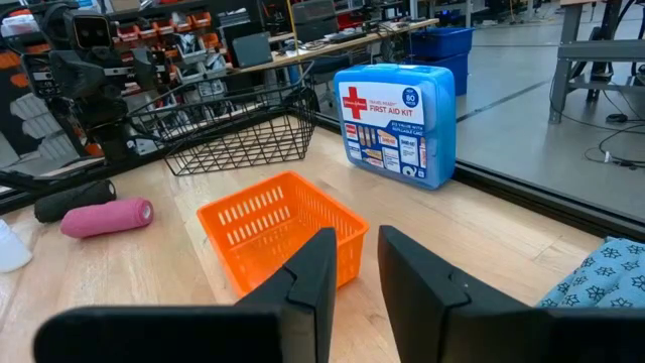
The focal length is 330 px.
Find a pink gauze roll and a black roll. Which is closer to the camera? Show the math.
Pink gauze roll: pixel (124, 215), depth ≈ 42.3 cm
Black roll: pixel (95, 193), depth ≈ 50.0 cm
Comparison: 42.3 < 50.0
Answer: pink gauze roll
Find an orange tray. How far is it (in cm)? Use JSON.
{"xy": [260, 222], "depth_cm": 36.5}
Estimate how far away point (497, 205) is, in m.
0.335
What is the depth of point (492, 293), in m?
0.062
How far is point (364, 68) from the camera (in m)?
0.389
